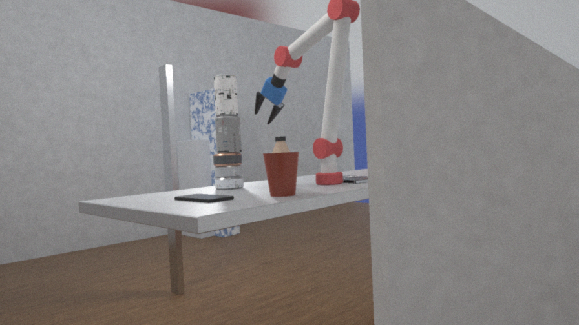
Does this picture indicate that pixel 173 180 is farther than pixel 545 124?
Yes

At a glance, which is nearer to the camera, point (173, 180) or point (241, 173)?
point (241, 173)

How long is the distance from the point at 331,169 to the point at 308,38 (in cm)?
39.0

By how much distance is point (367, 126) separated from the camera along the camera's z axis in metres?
0.44

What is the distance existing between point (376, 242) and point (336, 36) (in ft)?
2.70

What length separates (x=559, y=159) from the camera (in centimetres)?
103.6

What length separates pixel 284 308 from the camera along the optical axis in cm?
213.9

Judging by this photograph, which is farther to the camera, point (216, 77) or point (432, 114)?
point (216, 77)

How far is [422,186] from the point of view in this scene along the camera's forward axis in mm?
493

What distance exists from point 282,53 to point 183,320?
146.0 centimetres

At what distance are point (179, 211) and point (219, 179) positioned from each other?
1.440 ft

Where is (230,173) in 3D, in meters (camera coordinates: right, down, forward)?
(-0.172, 0.033, 1.201)

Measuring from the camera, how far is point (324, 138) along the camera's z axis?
1199mm

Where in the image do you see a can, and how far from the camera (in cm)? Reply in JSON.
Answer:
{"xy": [227, 159], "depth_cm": 119.5}

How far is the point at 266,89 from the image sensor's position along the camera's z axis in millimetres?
1383

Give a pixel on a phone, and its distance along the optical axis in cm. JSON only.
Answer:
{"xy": [204, 198], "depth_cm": 91.1}

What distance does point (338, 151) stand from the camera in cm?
121.2

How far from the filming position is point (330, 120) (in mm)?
1183

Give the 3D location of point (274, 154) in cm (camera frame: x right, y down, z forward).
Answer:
(-3.4, -1.8, 92.7)
